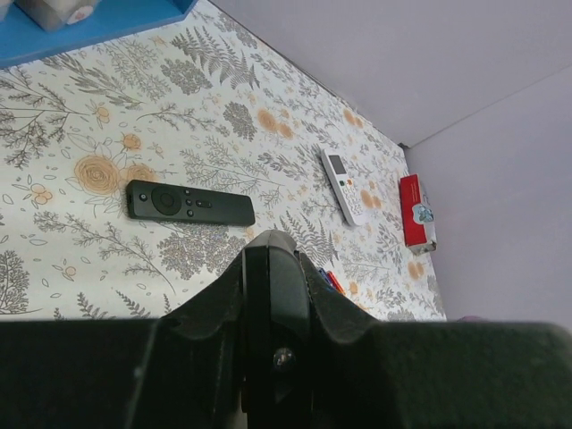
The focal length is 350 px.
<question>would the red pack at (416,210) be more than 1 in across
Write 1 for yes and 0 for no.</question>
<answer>1</answer>
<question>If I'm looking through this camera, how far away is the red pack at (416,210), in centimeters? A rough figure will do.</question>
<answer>approximately 76 cm</answer>
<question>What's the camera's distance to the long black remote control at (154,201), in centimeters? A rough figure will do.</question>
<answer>approximately 33 cm</answer>
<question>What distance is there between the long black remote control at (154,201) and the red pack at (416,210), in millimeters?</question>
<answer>approximately 600 mm</answer>
